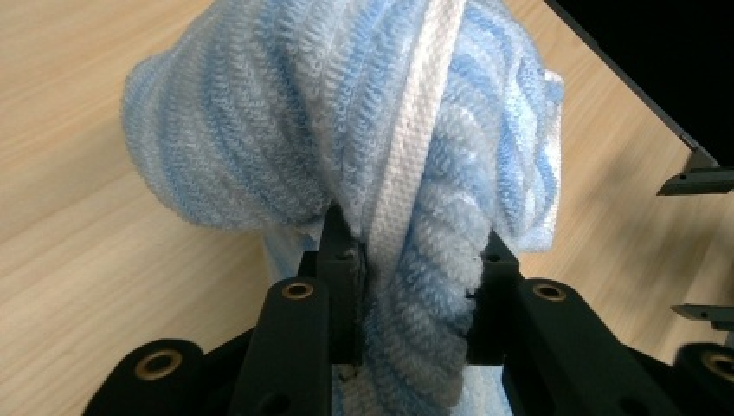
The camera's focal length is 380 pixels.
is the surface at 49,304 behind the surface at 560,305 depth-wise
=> yes
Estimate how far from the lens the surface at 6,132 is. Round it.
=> 19 cm
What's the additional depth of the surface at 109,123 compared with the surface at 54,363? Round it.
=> 4 cm
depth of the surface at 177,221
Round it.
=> 20 cm
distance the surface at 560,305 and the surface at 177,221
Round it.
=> 19 cm
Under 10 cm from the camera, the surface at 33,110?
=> no
